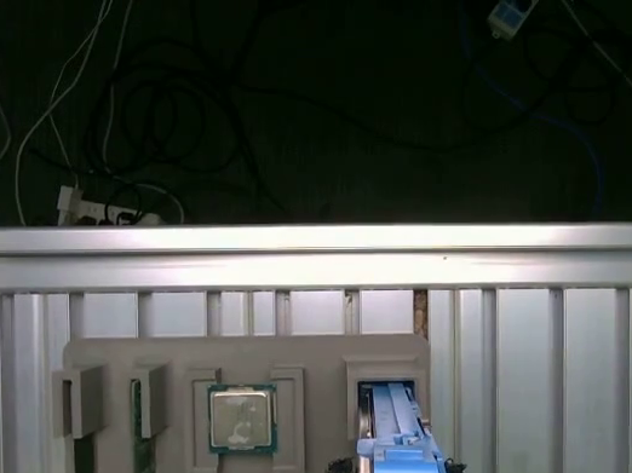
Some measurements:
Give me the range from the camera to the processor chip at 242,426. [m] About 0.256m.
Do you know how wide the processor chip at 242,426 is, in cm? 3.4cm or so.
